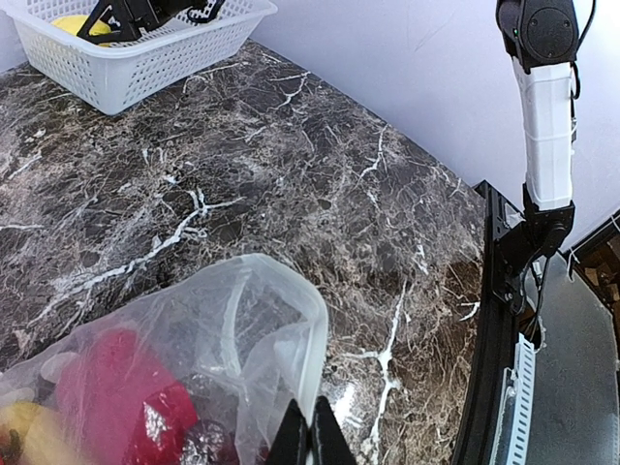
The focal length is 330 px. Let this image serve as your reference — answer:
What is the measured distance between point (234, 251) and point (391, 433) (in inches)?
8.31

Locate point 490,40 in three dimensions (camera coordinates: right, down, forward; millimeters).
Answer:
(331, -340, 449)

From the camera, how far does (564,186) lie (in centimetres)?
31.3

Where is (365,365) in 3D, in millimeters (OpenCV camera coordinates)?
(56, 115, 272)

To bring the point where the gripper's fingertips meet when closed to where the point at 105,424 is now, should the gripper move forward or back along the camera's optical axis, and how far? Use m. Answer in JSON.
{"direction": "forward", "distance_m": 0.066}

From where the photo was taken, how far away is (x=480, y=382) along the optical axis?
0.31m

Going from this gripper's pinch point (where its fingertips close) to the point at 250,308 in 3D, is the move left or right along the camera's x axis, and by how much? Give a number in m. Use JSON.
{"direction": "left", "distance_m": 0.043}

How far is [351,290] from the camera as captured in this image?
0.32 meters

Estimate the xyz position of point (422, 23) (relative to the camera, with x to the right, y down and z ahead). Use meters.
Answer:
(0.215, -0.374, 0.482)

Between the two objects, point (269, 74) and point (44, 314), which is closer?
point (44, 314)

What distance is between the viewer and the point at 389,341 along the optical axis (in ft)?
0.97

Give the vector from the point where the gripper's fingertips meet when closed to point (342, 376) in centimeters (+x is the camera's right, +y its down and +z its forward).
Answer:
(3.1, 6.4, 16.6)

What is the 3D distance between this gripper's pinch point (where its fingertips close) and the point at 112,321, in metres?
0.18

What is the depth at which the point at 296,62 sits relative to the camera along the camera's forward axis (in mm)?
606

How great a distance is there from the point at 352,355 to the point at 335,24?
1.860ft

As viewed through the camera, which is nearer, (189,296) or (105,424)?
(105,424)

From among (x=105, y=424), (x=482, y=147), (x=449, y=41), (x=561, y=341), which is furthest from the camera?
(x=482, y=147)

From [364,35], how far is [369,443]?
2.038 ft

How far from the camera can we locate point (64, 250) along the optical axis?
221mm

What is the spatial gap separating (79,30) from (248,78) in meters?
0.27

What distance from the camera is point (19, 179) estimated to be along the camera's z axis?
231 mm

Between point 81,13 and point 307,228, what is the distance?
0.46 meters

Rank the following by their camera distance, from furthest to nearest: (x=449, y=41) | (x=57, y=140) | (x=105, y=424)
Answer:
(x=449, y=41), (x=57, y=140), (x=105, y=424)

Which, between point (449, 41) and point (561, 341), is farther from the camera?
point (449, 41)

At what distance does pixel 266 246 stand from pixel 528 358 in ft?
1.25

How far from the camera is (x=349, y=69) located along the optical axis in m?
0.59

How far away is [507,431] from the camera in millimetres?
280
